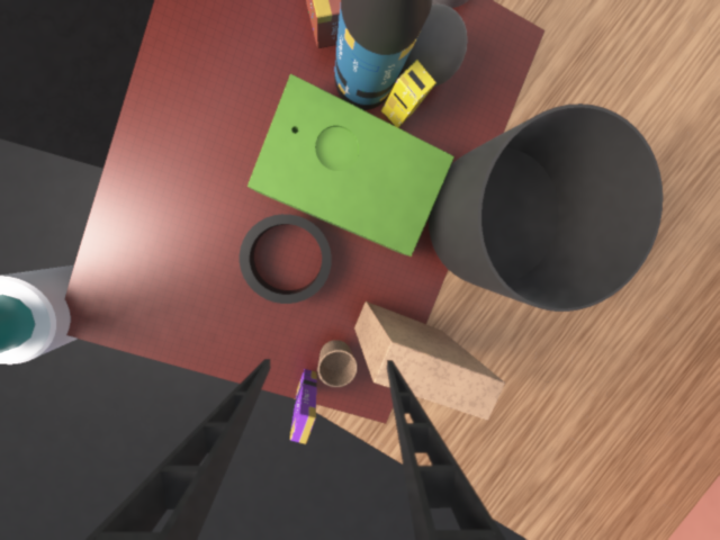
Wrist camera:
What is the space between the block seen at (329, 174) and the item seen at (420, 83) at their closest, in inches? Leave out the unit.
0.7
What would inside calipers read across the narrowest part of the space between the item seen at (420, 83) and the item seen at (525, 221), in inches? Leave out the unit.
2.8
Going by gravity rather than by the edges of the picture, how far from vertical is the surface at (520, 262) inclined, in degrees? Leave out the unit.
90
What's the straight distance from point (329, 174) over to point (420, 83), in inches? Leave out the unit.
4.5
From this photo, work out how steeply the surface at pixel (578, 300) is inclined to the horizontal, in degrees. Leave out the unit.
88
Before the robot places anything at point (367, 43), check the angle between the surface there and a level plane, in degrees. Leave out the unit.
90
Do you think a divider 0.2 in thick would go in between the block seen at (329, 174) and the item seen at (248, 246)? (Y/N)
Y.
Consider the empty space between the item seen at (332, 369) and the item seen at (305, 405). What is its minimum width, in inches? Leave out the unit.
0.4
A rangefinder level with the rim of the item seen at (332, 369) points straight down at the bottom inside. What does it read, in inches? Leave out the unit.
1.3
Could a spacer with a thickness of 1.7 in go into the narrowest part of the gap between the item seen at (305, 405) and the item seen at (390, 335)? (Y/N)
Y.
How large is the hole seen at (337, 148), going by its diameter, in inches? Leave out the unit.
1.7
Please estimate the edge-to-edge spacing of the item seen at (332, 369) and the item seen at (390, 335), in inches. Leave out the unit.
0.8
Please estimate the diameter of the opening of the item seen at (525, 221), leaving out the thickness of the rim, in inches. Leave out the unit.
6.6
